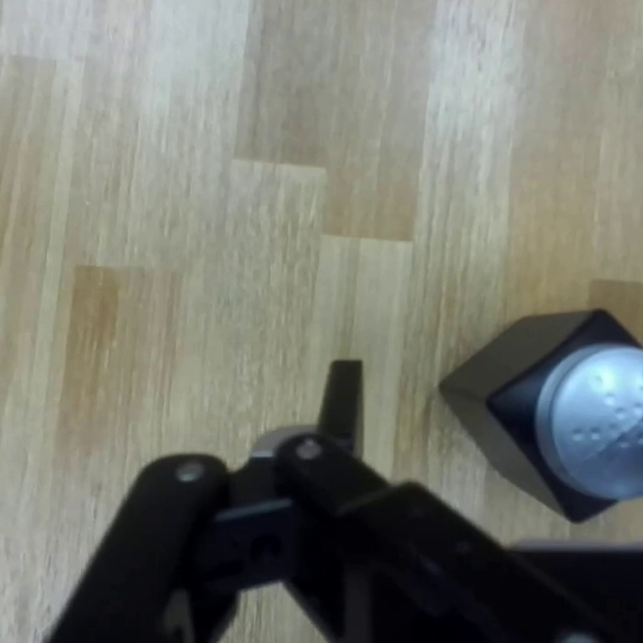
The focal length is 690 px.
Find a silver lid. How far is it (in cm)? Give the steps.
Position in the image: (614, 409)
Edge pixels: (613, 345), (613, 499)
Span in pixels = 499 - 345 = 154 px
True span: about 2.9 cm
Depth = focal length * true span / span in pixels = 690 * 2.9 / 154 = 13.0 cm
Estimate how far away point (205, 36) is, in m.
0.20
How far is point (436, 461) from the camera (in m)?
0.20
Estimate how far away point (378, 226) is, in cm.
20.2
